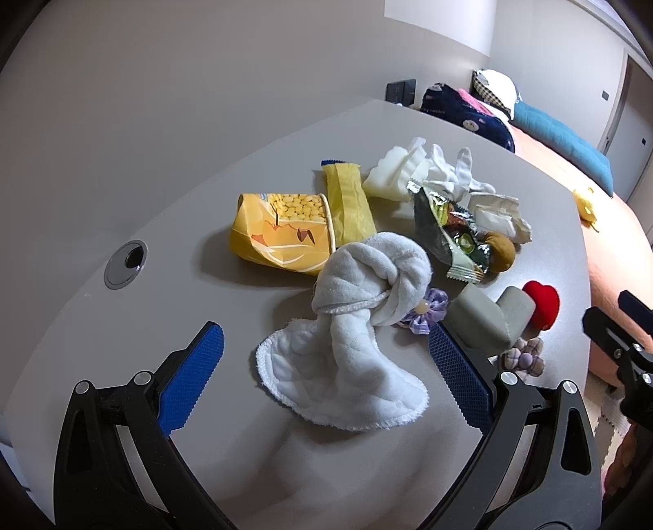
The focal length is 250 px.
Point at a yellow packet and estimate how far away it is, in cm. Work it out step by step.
Location: (280, 230)
Edges: (235, 217), (334, 238)
Span in the image = sqrt((334 - 235)^2 + (238 - 217)^2) = 101 px
Physical span ≈ 7.8 cm
Distance from the camera = focal length * physical span / span in the image = 250 * 7.8 / 101 = 19.3 cm
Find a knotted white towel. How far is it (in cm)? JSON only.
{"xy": [325, 367], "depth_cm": 15.2}
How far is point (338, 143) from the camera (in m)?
0.347
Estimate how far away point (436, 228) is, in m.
0.185
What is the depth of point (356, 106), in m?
0.458
